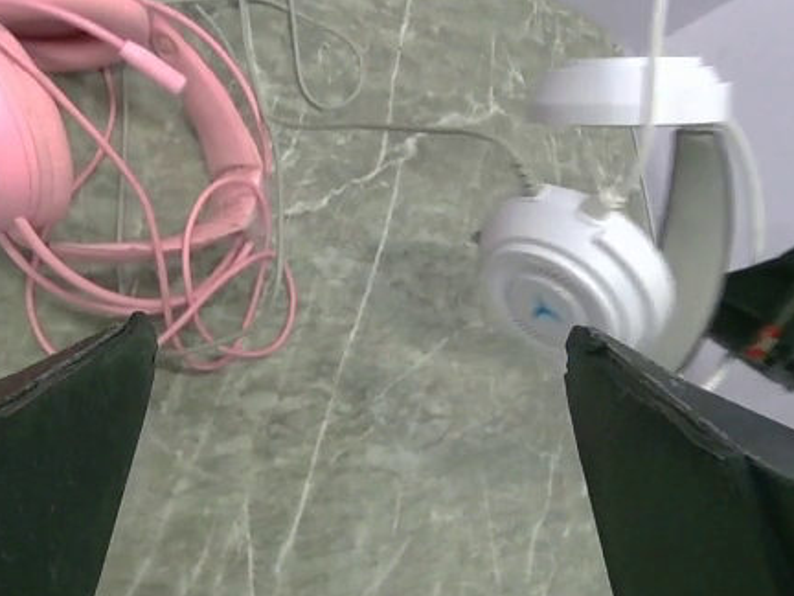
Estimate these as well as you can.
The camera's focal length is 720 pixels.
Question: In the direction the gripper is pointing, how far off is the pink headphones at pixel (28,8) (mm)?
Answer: Around 222 millimetres forward.

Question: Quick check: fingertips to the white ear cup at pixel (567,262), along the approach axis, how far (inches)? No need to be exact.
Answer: Looks like 4 inches.

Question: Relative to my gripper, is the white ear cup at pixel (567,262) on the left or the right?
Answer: Right, that's it.

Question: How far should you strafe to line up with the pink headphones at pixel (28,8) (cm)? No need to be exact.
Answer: Best guess: 17 centimetres to the left.

